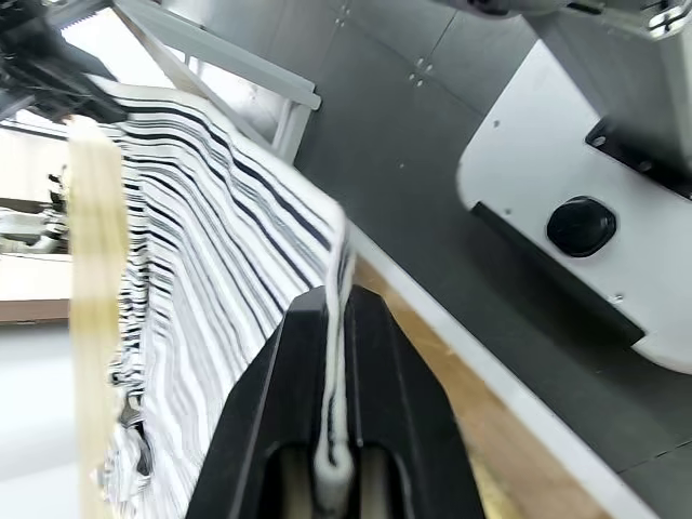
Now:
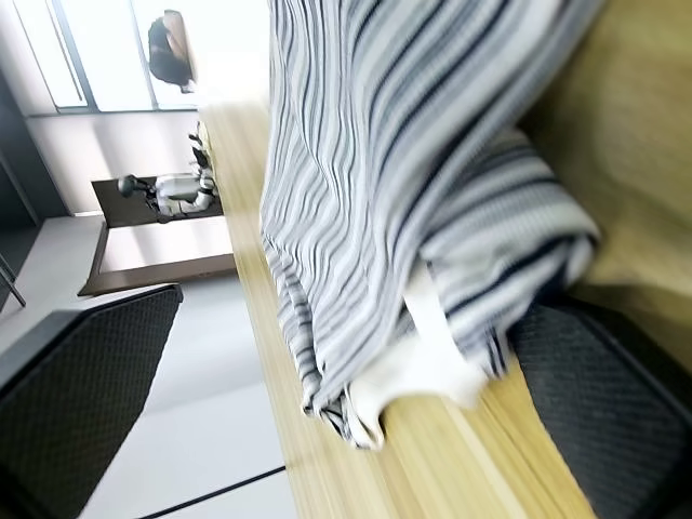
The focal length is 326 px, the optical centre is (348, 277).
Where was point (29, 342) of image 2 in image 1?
out of view
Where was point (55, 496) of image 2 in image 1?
out of view
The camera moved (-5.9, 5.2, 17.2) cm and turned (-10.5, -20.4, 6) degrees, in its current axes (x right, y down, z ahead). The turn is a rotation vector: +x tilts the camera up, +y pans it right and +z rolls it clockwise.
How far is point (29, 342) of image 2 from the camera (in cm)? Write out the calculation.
In image 1: out of view, so can't triangulate
Depth ≈ 5.9 cm
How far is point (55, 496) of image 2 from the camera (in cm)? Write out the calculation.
In image 1: out of view, so can't triangulate
Depth ≈ 5.5 cm
